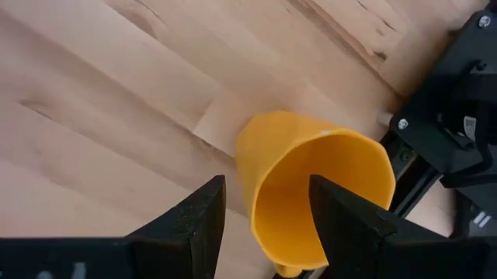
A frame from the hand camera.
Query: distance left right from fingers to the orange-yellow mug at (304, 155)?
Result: Right by 3 cm
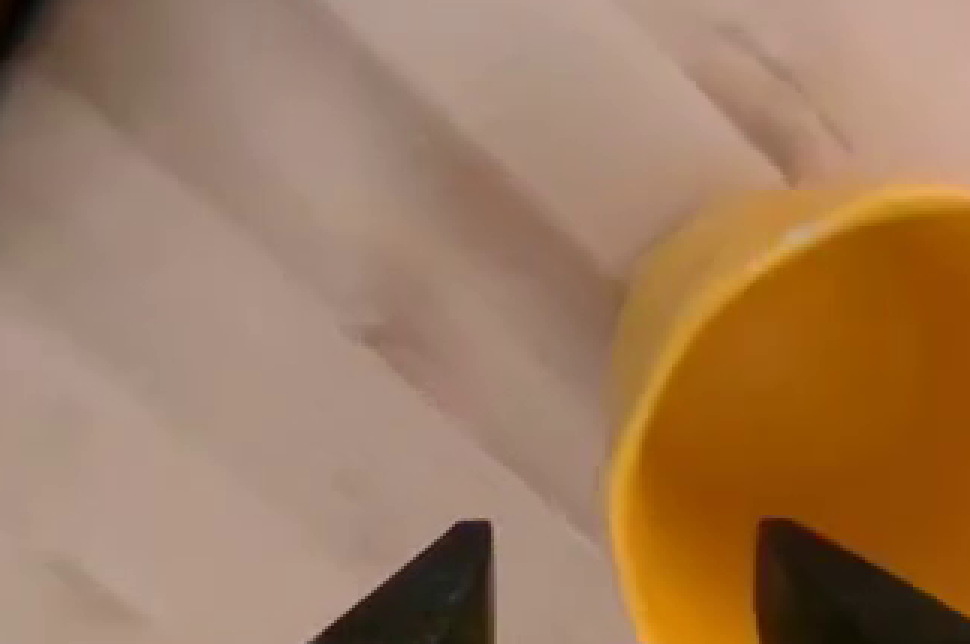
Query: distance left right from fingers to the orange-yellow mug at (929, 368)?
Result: Right by 7 cm
